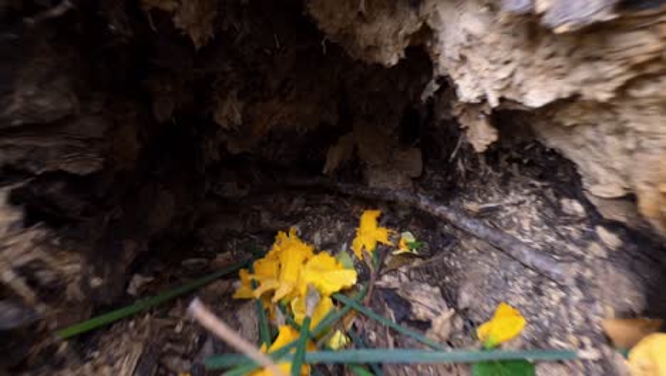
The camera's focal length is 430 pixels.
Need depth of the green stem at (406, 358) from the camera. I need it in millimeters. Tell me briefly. Approximately 215 millimeters.
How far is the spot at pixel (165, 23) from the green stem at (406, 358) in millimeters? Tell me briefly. Straight line: 212 millimeters.
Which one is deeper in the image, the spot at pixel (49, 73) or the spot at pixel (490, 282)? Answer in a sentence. That's the spot at pixel (490, 282).
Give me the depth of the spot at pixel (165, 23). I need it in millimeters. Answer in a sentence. It's about 229 millimeters away.
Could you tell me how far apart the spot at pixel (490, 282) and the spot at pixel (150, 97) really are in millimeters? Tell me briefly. Estimated: 220 millimeters.
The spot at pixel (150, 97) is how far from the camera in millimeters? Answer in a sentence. I'd say 253 millimeters.
